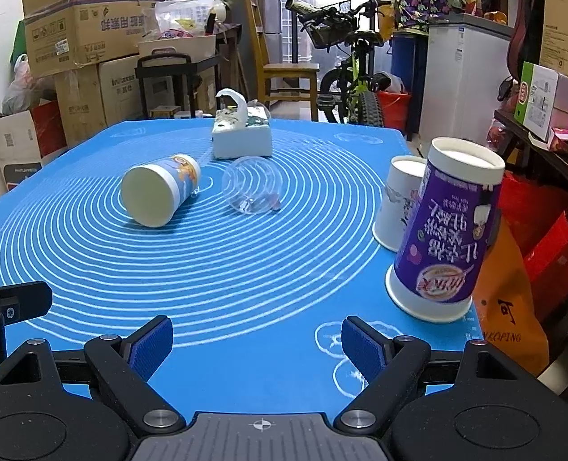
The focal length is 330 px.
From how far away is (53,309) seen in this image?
237mm

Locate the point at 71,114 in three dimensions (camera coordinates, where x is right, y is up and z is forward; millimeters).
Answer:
(-707, 402, 917)

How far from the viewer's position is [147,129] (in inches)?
26.78

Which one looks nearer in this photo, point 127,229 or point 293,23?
point 127,229

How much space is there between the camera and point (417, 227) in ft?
0.74

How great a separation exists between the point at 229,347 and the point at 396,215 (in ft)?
0.62

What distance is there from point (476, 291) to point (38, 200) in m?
0.79

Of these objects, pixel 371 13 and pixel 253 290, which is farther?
pixel 371 13

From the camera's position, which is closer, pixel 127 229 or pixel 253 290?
pixel 253 290

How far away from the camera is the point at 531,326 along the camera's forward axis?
53.3 centimetres

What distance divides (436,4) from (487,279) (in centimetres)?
176.6

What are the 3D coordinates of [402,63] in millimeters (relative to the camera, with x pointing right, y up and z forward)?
(803, 1117, 1954)

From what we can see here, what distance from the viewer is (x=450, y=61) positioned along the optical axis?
4.069ft

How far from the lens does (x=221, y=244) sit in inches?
12.60

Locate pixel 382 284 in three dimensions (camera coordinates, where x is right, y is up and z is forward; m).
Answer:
(0.084, -0.045, 0.275)

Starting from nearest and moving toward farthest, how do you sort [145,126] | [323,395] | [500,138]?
[323,395], [145,126], [500,138]

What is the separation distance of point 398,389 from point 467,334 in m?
0.20

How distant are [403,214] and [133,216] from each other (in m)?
0.28

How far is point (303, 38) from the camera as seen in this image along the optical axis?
110.41 inches

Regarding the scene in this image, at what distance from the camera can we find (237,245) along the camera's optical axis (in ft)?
1.05

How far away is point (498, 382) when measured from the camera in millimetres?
60

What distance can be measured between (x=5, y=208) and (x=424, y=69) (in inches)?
83.83

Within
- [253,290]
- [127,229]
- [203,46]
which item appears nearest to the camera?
[253,290]
